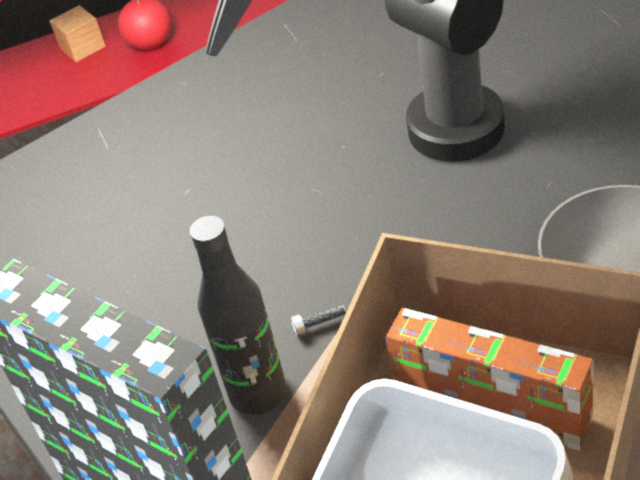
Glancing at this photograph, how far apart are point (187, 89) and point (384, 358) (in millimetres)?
546

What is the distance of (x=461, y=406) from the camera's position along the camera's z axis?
38.09 inches

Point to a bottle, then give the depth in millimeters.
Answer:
[236, 323], 1073 millimeters

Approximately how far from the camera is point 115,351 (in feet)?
2.83

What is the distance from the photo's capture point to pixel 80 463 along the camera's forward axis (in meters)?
1.03

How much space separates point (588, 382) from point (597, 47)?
0.59 metres

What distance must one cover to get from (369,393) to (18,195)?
2.107 ft

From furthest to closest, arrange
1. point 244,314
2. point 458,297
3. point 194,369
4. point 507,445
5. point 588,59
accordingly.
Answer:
point 588,59 > point 458,297 > point 244,314 > point 507,445 > point 194,369

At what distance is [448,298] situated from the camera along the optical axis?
3.858 feet

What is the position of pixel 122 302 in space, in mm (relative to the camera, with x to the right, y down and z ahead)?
(-218, 69, 1305)

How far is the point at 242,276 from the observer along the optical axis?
1.07 metres

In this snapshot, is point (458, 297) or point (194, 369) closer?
point (194, 369)

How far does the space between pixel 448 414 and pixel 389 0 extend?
1.655ft

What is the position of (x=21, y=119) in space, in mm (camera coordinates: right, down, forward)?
(-465, -188, 1847)

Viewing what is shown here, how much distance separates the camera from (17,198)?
4.785 ft

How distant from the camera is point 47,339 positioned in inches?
34.71

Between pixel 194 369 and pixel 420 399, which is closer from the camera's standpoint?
pixel 194 369

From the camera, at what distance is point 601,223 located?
1.26 m
